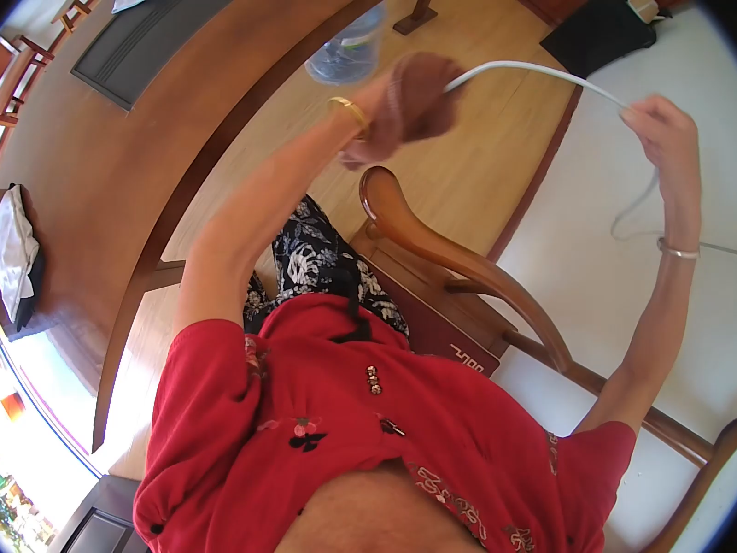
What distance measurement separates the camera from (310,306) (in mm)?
396

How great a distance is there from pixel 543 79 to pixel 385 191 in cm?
147.0

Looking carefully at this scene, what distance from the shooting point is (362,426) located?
7.02 inches

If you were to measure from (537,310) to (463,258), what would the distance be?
158 millimetres

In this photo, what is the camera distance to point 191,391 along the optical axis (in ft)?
0.478

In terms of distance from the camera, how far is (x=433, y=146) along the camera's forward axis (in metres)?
0.969

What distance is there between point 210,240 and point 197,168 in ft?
0.631

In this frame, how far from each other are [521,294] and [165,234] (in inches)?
20.44

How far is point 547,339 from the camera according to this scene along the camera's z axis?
1.260ft

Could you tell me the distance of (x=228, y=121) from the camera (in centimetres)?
30.7

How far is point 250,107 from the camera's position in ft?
1.073

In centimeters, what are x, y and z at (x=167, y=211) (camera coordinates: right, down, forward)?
(-27.0, -9.0, 30.9)

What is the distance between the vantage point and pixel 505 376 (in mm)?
611

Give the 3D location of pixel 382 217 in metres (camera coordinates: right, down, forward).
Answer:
(0.016, -0.069, 0.331)

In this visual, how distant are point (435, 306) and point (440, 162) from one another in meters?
0.640

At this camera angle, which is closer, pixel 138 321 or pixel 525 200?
pixel 138 321

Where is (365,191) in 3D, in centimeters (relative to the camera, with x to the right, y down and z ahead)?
(-0.3, -10.1, 33.0)

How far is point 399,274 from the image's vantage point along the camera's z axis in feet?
1.922

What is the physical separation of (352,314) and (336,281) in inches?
3.97

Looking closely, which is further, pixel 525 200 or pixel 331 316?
pixel 525 200
